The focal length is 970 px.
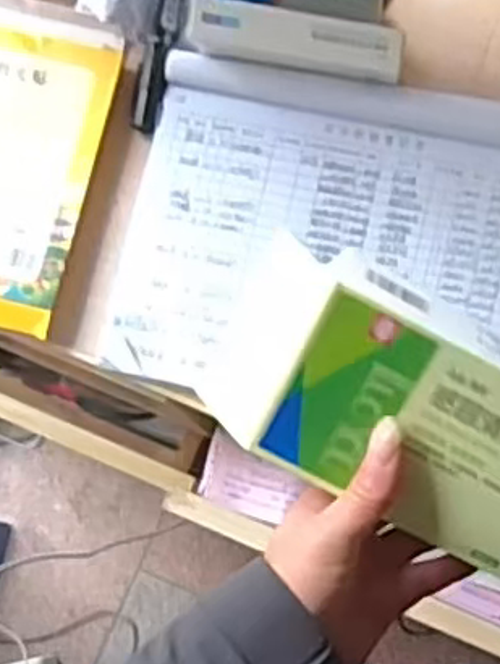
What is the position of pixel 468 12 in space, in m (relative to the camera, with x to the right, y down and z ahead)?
(0.147, -0.213, 0.669)

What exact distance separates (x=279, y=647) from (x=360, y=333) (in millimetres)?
139

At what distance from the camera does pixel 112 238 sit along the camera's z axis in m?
0.668

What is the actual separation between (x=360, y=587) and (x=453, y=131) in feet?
1.011

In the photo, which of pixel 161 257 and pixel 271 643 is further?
pixel 161 257

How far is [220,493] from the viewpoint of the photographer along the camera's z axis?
2.434 feet

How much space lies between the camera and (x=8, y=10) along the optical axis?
70.3cm

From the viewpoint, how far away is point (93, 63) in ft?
2.207

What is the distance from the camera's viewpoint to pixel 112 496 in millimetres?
1452

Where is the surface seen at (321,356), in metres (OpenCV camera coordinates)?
(0.031, 0.011, 0.424)

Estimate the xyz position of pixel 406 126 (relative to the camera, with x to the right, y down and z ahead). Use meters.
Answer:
(0.101, -0.131, 0.636)

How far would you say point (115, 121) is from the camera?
26.49 inches

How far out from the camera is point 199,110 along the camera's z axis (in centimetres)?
66.0

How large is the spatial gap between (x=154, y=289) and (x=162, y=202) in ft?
0.192

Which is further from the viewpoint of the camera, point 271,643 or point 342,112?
point 342,112

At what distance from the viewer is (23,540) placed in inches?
56.79

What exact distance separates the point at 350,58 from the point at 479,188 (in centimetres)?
11.2

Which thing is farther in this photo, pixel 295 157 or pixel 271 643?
pixel 295 157

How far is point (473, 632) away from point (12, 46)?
1.676ft

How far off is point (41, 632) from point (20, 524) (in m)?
0.162

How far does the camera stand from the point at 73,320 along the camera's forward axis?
2.135 ft
